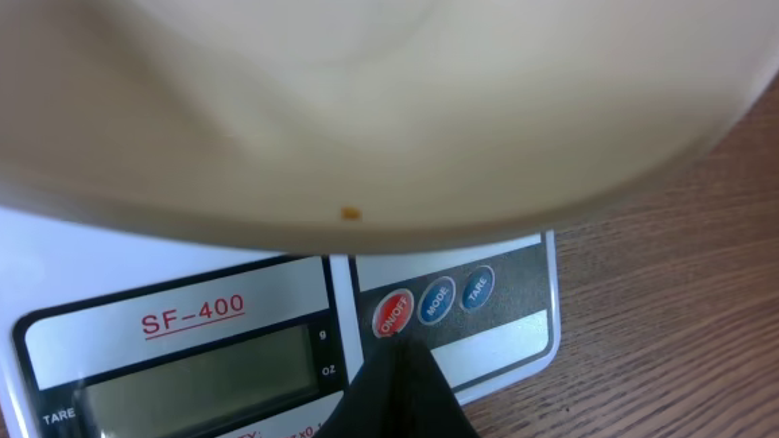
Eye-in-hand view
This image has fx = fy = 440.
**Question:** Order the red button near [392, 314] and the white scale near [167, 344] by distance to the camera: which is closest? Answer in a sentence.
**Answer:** The nearer one is the white scale.

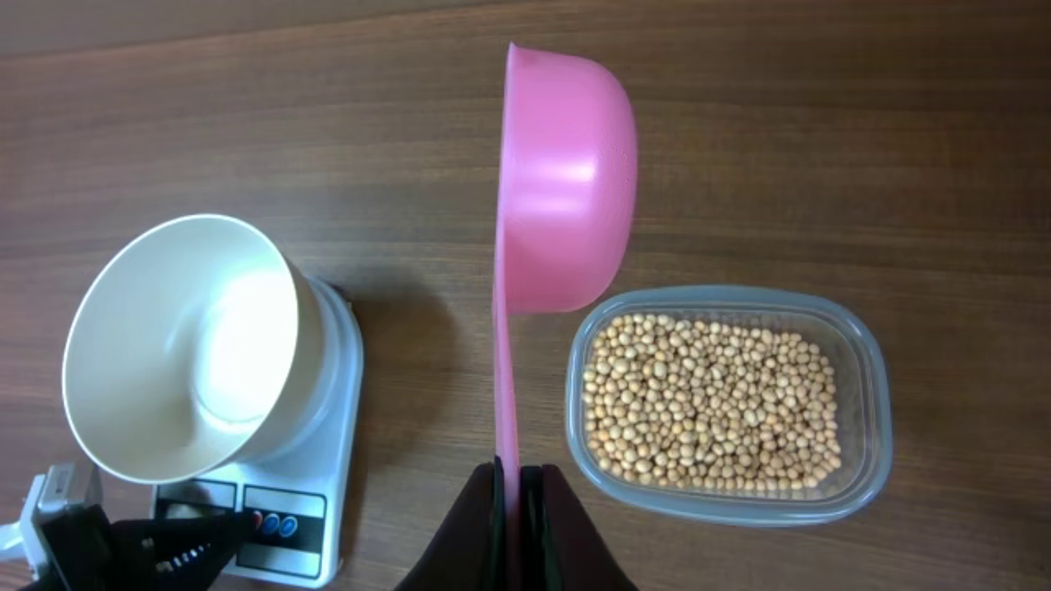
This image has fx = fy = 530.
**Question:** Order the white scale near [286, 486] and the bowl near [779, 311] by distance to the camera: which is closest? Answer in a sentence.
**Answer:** The nearer one is the bowl.

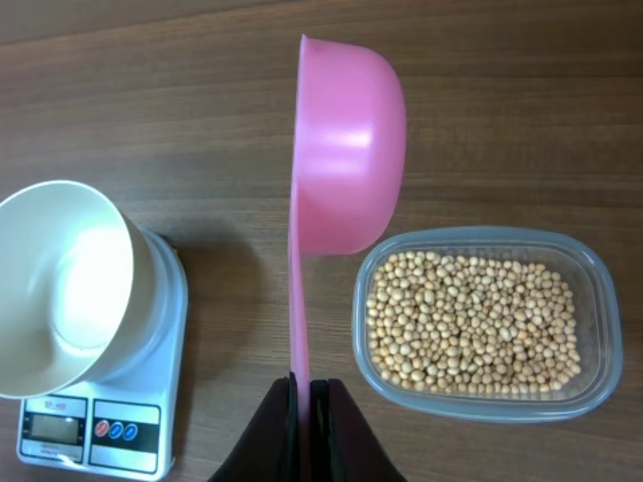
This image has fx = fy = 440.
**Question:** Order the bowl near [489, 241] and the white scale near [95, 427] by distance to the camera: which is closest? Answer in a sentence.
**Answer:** The nearer one is the bowl.

